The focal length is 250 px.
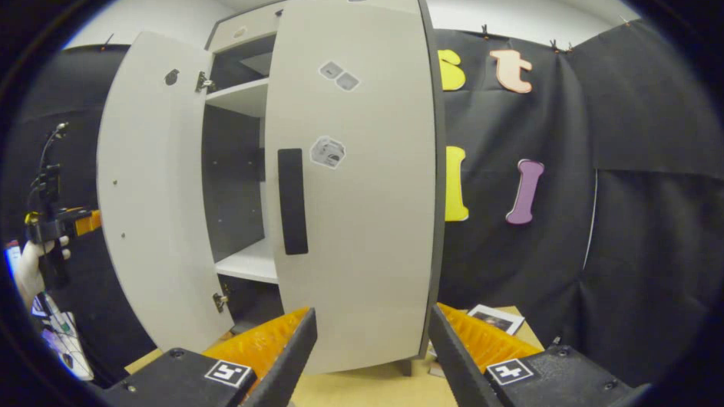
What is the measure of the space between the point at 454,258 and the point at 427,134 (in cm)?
74.5

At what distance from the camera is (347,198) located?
0.354 m

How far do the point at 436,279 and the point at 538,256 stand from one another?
790 mm

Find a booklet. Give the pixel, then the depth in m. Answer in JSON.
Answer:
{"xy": [496, 320], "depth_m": 0.577}

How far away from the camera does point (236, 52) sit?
17.24 inches

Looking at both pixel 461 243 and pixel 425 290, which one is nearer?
pixel 425 290

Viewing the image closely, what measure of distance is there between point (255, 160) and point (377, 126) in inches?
19.22

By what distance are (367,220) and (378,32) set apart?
362 mm

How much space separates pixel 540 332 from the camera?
0.884 m

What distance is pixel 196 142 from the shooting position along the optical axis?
1.436 ft

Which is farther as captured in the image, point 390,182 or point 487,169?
point 487,169

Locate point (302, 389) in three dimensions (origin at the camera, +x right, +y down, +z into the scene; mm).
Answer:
(-150, 518, 423)

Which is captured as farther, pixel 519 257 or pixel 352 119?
pixel 519 257

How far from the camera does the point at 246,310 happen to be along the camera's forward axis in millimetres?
615

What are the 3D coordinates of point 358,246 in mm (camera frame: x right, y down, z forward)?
(-6, 74, 369)

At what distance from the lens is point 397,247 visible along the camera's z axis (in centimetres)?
38.3

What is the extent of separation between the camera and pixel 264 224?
2.483 feet

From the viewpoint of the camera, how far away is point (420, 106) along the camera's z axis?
35.2 centimetres
